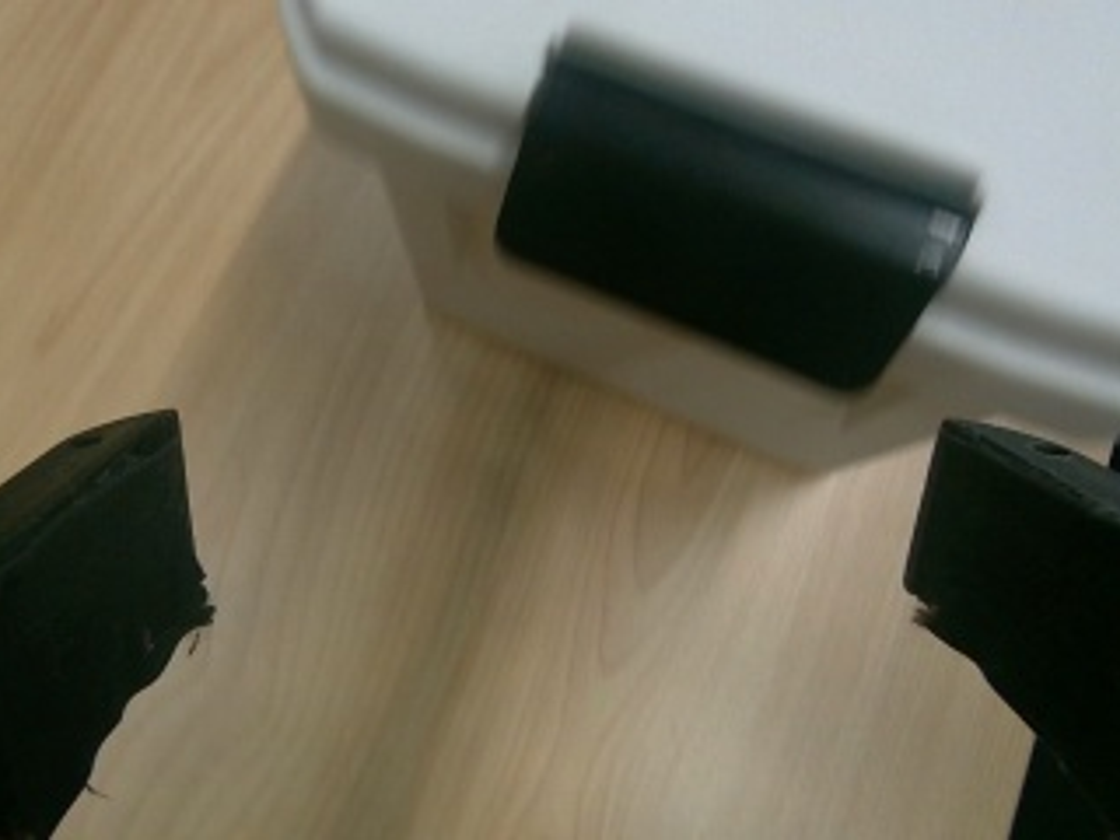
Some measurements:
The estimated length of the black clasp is 67 millimetres.
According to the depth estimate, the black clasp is 118 millimetres from the camera.
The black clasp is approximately 35 millimetres in width.
